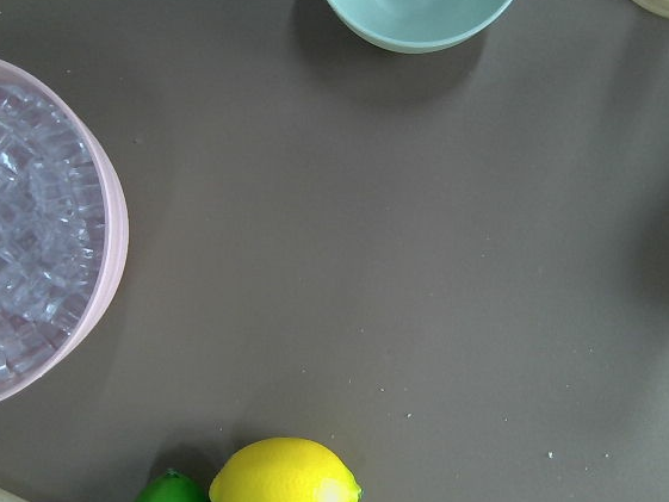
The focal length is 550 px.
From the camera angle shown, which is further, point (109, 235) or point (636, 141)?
point (636, 141)

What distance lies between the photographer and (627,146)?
377 millimetres

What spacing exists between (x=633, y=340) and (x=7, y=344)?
40.3 cm

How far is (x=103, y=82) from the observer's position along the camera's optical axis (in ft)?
1.306

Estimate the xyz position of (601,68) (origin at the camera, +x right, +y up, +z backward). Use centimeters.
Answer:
(18.6, 12.7, -37.9)

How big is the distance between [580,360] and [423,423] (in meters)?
0.115

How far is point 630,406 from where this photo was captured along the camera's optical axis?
1.227ft

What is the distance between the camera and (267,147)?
0.391 metres

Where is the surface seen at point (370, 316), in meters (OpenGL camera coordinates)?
(0.025, -0.046, -0.385)

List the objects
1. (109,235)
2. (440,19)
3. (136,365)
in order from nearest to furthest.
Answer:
(109,235)
(440,19)
(136,365)

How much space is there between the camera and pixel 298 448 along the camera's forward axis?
1.142ft

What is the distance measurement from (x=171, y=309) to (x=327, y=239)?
121 mm

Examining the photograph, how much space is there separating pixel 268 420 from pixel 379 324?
10.2 cm

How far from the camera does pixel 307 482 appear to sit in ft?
1.083

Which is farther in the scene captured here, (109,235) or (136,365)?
(136,365)

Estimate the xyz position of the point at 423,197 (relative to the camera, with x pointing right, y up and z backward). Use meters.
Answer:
(0.063, 0.038, -0.384)

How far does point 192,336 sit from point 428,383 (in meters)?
0.168

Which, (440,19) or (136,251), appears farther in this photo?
(136,251)

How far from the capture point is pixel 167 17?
1.302ft

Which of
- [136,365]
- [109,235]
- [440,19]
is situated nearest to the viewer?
[109,235]

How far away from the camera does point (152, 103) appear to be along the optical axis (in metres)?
0.396

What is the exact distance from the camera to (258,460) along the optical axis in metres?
0.338
